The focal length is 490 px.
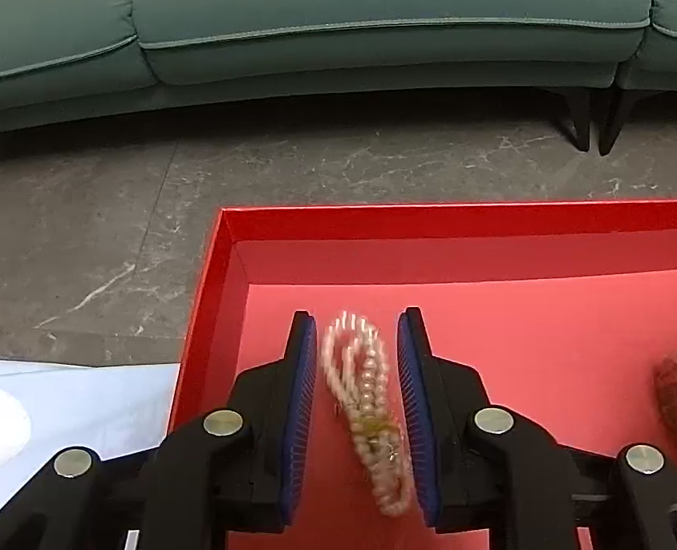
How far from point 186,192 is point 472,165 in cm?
49.2

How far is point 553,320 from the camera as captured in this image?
0.197m

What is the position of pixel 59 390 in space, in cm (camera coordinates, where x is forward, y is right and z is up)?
(19.2, -12.2, -5.5)

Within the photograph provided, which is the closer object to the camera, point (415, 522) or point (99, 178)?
point (415, 522)

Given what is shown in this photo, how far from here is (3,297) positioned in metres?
0.718

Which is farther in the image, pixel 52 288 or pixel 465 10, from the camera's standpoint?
pixel 52 288

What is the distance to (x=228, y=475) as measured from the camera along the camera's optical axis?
7.3 centimetres

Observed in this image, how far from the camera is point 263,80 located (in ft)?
2.072

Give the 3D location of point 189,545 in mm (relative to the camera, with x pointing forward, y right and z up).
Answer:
(54, -19, -35)

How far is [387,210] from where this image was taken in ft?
0.595

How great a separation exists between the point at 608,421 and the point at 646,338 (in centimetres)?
4.4

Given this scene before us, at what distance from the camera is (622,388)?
0.176 m

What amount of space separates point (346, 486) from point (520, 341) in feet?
0.294

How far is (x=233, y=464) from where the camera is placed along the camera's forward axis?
0.248ft

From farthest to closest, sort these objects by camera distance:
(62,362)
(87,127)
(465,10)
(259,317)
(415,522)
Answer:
(87,127)
(62,362)
(465,10)
(259,317)
(415,522)

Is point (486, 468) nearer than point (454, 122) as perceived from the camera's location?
Yes

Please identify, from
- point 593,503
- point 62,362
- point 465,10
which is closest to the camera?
point 593,503

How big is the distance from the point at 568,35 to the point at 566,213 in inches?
19.74

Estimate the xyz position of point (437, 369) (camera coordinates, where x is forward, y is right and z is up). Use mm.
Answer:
(95, 19, -19)

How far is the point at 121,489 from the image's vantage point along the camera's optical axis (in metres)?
0.070

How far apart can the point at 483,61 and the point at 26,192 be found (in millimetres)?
881

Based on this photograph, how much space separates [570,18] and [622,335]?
51.1cm

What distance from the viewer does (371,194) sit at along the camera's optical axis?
0.788 meters
